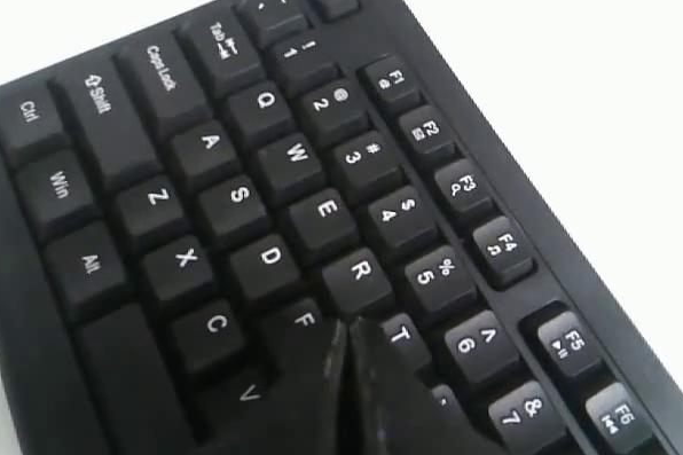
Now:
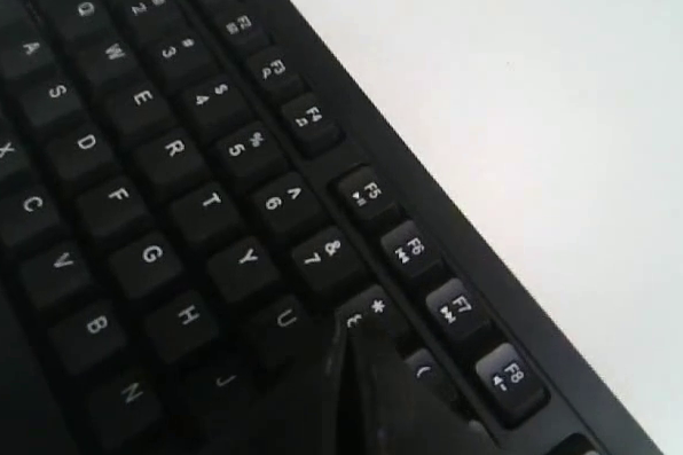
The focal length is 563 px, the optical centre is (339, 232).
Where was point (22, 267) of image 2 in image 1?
[207, 397]
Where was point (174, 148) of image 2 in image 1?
[360, 270]
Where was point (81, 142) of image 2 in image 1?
[265, 256]
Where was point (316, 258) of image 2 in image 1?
[516, 416]
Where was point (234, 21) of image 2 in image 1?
[419, 128]
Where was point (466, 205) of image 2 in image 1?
[659, 351]
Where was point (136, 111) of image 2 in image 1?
[321, 225]
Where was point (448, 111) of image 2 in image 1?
[636, 238]
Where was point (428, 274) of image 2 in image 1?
[639, 447]
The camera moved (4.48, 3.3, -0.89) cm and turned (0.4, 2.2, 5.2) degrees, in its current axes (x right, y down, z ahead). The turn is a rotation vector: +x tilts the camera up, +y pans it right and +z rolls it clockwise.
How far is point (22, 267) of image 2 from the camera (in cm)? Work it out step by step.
Same point in image 1: (207, 397)
Lens distortion: small
Corrected for the turn = (207, 397) rotated by (-0.4, -2.2, -5.2) degrees = (200, 415)
Disparity in x = 200 − 22 = 178 px
Pixels from centre = 200 − 339 = -139 px
Depth = (focal length × move right − pixels from centre × move ahead) / disparity = (563 × 4.48 − (-139) × (-0.89)) / 178 = (2522.24 − 123.71) / 178 = 2398.53 / 178 = 13.5 cm
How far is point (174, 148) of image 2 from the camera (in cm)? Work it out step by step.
Same point in image 1: (360, 270)
Lens distortion: small
Corrected for the turn = (360, 270) rotated by (-0.4, -2.2, -5.2) degrees = (342, 273)
Disparity in x = 342 − 174 = 168 px
Pixels from centre = 342 − 339 = 3 px
Depth = (focal length × move right − pixels from centre × move ahead) / disparity = (563 × 4.48 − 3 × (-0.89)) / 168 = (2522.24 − (-2.67)) / 168 = 2524.91 / 168 = 15.0 cm
